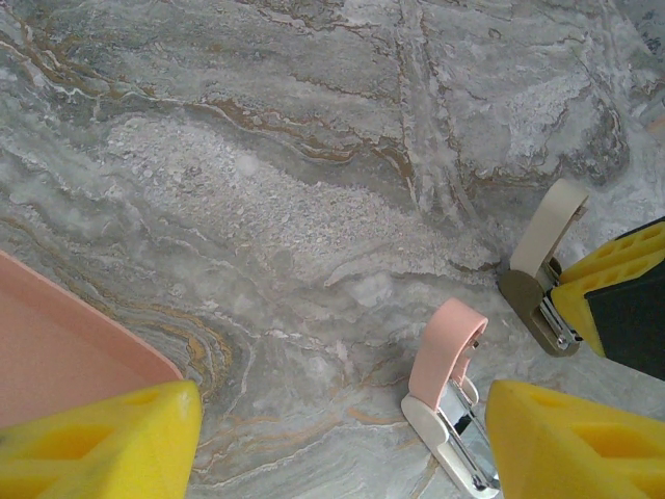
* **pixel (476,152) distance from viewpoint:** 0.281 m
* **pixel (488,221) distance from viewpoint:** 0.264 m
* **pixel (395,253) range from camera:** 0.229 m
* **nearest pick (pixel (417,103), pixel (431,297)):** pixel (431,297)
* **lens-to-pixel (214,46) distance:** 0.229 m
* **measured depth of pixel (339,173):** 0.232 m
